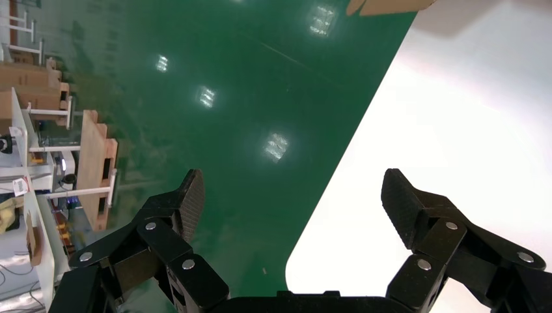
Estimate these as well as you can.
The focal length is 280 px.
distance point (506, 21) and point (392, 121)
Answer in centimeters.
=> I'd say 13.2 cm.
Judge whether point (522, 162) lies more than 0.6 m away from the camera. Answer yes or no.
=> No
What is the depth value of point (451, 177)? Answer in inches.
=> It's 11.4 in away.
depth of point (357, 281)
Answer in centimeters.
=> Maybe 36.8 cm.
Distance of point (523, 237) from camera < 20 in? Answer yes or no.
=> Yes
